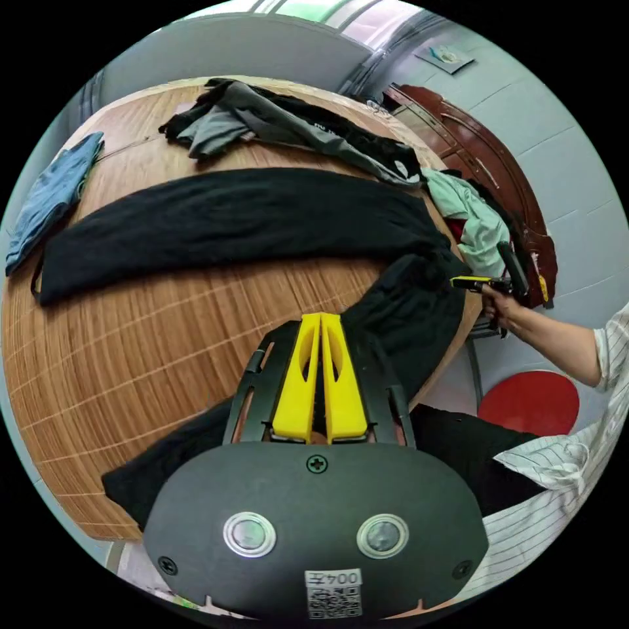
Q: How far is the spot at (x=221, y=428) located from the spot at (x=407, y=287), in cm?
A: That's roughly 41.2 cm.
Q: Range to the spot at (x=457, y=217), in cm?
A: Close to 62.6 cm.
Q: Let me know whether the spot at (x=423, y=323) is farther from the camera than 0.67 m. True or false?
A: false
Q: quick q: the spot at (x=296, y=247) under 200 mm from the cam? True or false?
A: false
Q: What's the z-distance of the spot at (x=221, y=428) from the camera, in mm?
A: That's 182 mm.
